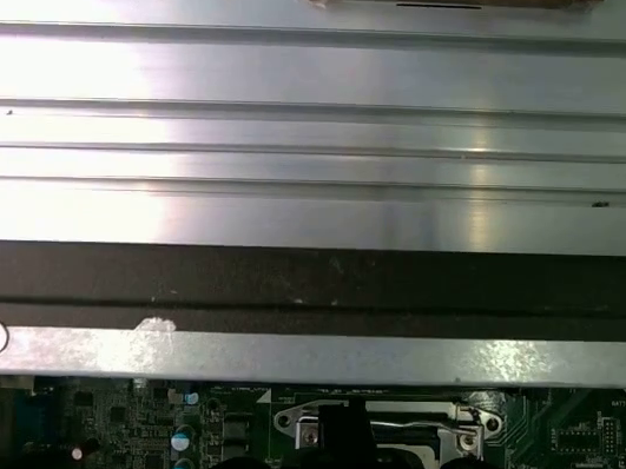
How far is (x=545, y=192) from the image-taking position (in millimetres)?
250

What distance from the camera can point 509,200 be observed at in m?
0.248

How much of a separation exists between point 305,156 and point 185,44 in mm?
85

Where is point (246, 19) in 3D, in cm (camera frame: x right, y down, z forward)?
(-3.4, -11.2, 24.5)

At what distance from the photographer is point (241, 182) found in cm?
24.7

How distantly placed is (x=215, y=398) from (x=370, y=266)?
0.169 m

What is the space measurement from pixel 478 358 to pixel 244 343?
0.105ft

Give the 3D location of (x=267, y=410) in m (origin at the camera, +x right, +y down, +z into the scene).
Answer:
(-0.021, 0.079, 0.209)

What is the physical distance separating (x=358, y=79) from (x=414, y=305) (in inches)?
8.03

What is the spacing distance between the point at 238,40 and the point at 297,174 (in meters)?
0.076

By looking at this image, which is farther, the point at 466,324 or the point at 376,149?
the point at 376,149

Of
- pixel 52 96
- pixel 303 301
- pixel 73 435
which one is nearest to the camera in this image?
pixel 303 301

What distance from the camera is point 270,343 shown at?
0.064m

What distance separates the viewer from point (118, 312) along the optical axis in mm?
63

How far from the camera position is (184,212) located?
245 millimetres

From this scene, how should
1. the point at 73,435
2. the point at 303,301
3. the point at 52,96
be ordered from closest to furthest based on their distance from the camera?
the point at 303,301
the point at 73,435
the point at 52,96

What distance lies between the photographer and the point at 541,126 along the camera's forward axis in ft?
0.818

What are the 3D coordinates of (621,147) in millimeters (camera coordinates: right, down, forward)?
(167, -47, 249)

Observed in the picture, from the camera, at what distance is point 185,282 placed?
0.063 metres

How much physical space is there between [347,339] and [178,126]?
0.687ft

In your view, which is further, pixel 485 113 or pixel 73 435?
pixel 485 113

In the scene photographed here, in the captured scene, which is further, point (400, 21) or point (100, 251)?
point (400, 21)

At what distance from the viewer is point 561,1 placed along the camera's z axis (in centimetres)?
24.1
